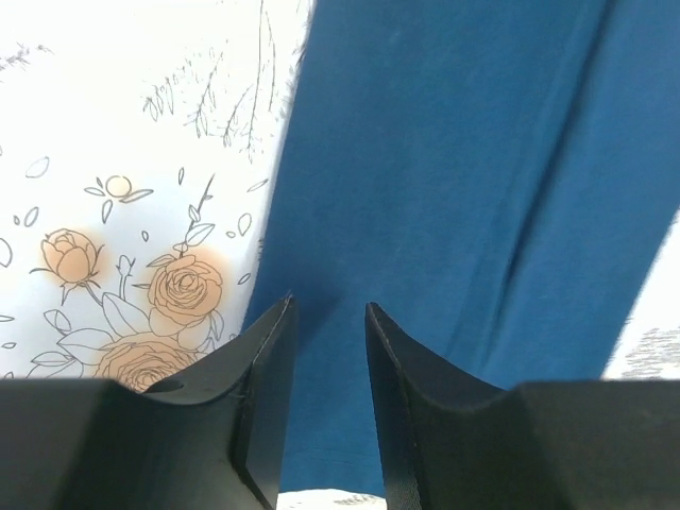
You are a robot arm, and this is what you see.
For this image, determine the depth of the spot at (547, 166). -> 18.5 centimeters
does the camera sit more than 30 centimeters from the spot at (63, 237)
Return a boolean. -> false
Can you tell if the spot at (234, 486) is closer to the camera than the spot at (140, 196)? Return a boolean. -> true
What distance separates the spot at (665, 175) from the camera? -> 21.1 centimeters
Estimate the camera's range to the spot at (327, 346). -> 18.4 centimeters
